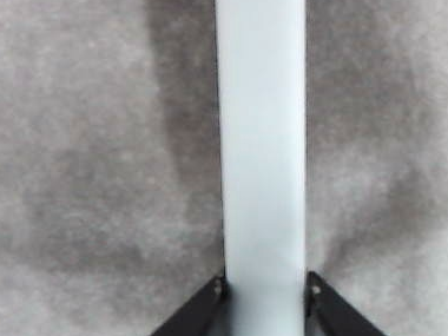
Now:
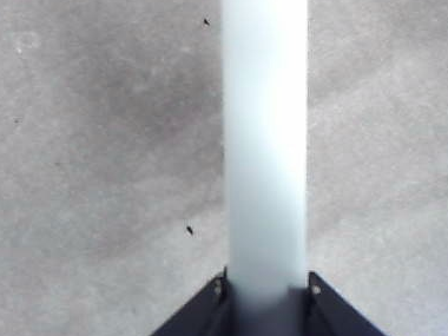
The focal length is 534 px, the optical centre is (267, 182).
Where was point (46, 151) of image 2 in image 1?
out of view
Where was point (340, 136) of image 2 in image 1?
out of view
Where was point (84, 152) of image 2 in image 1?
out of view
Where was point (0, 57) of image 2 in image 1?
out of view
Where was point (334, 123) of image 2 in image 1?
out of view
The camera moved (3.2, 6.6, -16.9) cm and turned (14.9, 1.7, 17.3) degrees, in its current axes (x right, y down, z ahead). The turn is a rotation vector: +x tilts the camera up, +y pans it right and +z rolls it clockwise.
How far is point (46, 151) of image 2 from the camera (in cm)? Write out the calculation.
Match in image 1: out of view, so can't triangulate
Depth ≈ 28.7 cm
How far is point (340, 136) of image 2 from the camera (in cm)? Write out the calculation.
Match in image 1: out of view, so can't triangulate
Depth ≈ 30.1 cm
